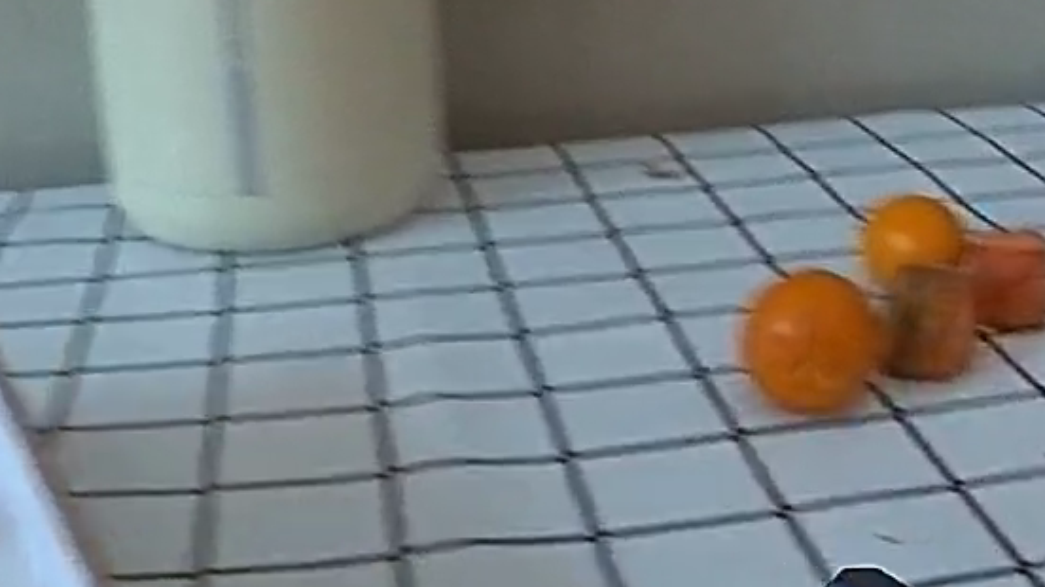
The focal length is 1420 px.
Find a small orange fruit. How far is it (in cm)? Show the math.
Location: (809, 336)
Endpoints: (774, 404), (848, 281)
Size in the image = √((848 - 774)² + (404 - 281)²) = 144 px
True size ≈ 4.0 cm
Distance = focal length × true size / size in the image = 1420 × 4.0 / 144 = 39.4 cm
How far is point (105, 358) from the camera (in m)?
0.46
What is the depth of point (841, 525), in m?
0.33
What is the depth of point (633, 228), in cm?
53.2
